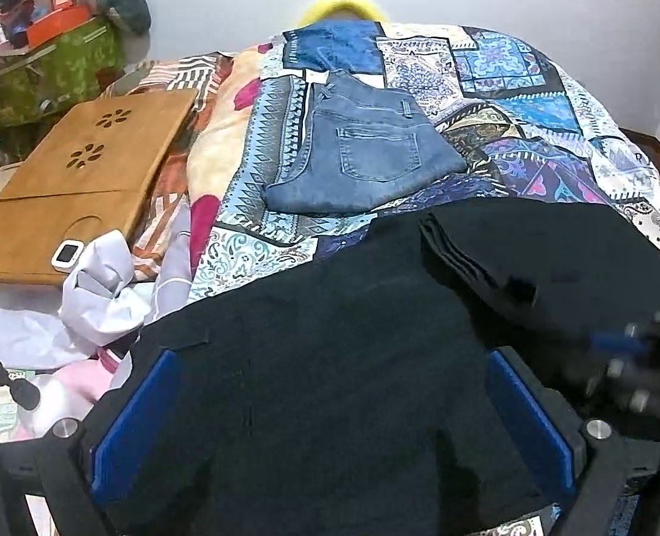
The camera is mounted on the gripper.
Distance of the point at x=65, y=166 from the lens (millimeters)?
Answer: 494 mm
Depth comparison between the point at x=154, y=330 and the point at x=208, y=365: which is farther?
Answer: the point at x=154, y=330
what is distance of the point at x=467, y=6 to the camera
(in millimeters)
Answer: 1192 mm
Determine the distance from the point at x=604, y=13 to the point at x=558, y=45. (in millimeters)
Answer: 353 mm
